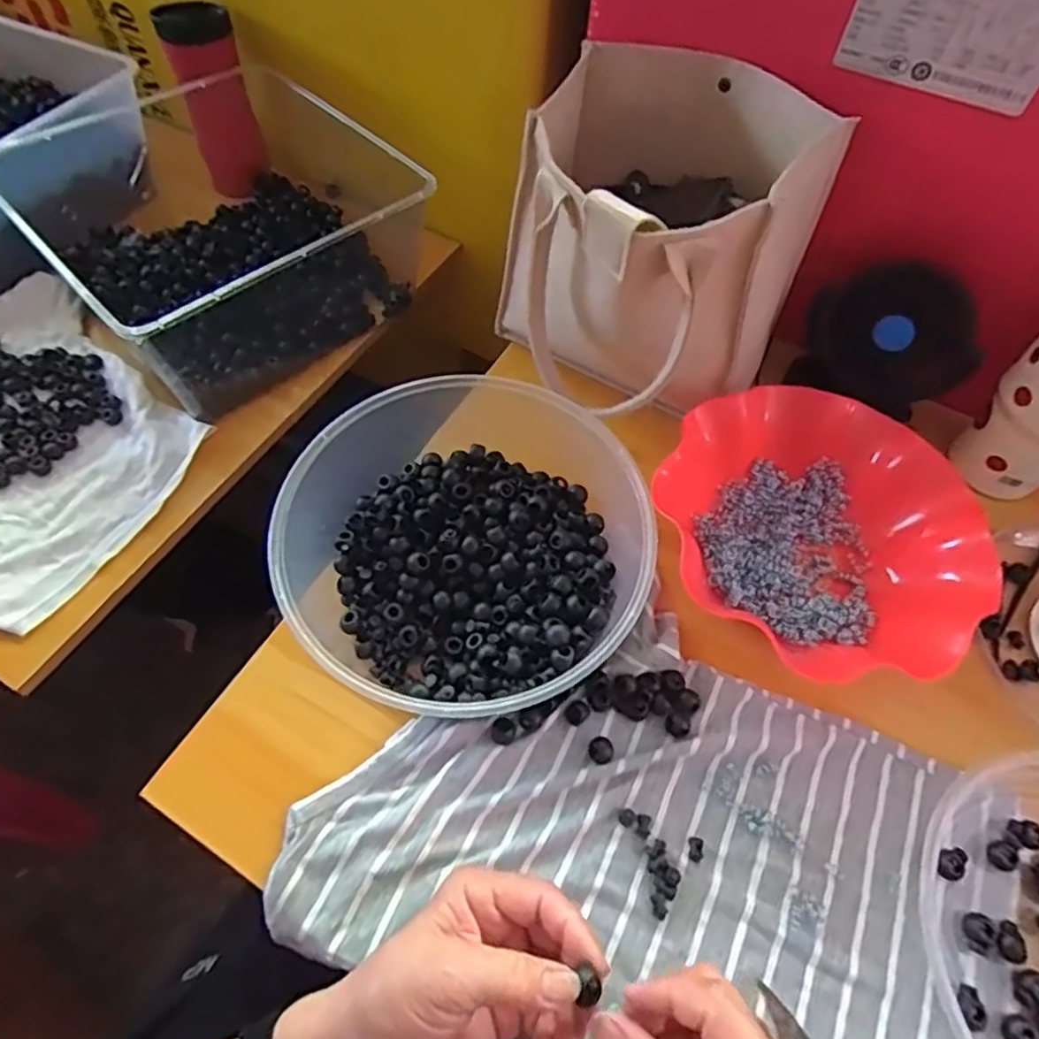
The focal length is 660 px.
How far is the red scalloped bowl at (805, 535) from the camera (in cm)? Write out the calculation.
Edges: (656, 511), (984, 511)
True size ≈ 24.2 cm
Apparent size = 984 − 656 = 328 px
Depth = focal length × true size ÷ apparent size = 660 × 24.2 ÷ 328 = 48.7 cm
